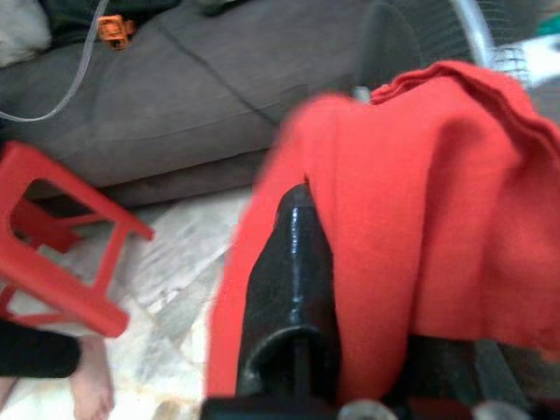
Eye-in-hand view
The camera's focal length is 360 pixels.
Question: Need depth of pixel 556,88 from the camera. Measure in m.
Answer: 0.220 meters.

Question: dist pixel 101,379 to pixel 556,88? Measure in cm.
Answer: 97.4 centimeters.

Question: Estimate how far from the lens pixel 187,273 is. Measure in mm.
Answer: 937 millimeters.

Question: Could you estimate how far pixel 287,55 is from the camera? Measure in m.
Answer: 0.658 meters.

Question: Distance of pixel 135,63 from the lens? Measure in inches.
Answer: 31.3 inches.

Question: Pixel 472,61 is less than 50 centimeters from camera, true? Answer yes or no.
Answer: Yes.

